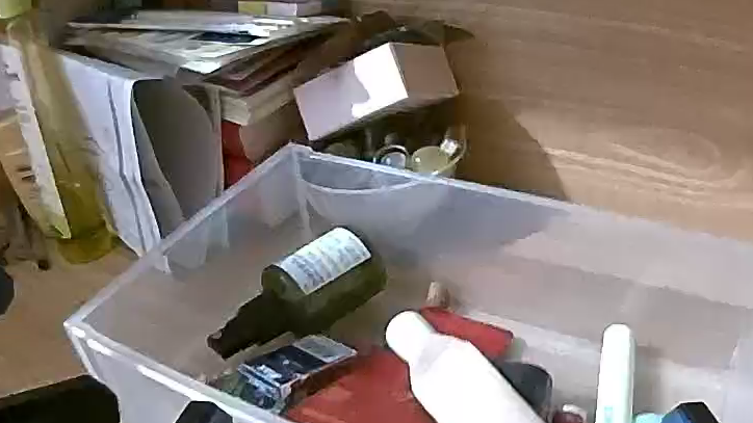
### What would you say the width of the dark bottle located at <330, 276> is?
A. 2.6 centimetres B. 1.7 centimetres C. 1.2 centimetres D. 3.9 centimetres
D.

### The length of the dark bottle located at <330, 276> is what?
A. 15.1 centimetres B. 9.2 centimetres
B.

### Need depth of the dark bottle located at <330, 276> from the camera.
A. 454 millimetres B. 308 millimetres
B.

